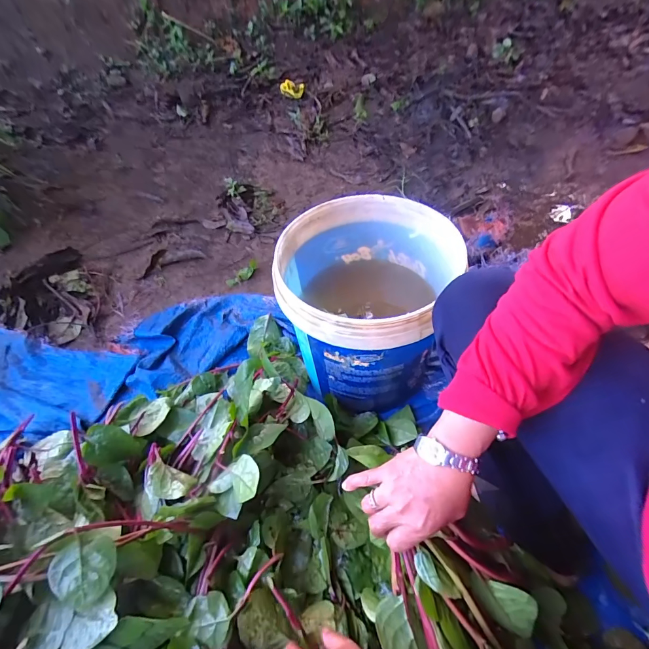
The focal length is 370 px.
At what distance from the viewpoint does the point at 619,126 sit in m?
1.28

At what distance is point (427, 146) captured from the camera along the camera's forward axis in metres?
1.33

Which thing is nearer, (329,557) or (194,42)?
(329,557)

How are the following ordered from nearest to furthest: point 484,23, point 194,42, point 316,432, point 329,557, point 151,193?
1. point 329,557
2. point 316,432
3. point 151,193
4. point 484,23
5. point 194,42

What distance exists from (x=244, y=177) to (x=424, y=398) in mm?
1107

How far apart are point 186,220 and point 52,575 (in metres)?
1.05

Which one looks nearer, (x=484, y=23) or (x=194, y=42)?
(x=484, y=23)

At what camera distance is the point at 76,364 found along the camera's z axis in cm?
84.2

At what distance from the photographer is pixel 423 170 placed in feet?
4.16

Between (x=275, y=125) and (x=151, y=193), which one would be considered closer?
(x=151, y=193)

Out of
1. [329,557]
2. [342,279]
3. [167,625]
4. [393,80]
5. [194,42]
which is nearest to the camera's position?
[167,625]

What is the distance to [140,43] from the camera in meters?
1.89

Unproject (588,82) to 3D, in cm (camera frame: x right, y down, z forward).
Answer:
(102.9, -94.5, 143.2)

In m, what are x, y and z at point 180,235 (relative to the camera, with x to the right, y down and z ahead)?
(-0.442, -0.275, 1.130)

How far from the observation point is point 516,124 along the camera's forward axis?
128.1 centimetres

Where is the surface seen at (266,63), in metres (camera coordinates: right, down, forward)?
(-0.261, -1.173, 1.653)

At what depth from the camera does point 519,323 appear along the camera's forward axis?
13.54 inches

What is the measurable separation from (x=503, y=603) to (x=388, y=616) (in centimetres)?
12.0

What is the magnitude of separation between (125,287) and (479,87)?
1603mm

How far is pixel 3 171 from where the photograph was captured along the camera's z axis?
1.29m

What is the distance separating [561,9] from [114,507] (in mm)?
2462

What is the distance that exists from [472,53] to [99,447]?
1880mm

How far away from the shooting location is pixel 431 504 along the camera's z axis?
35.4 centimetres
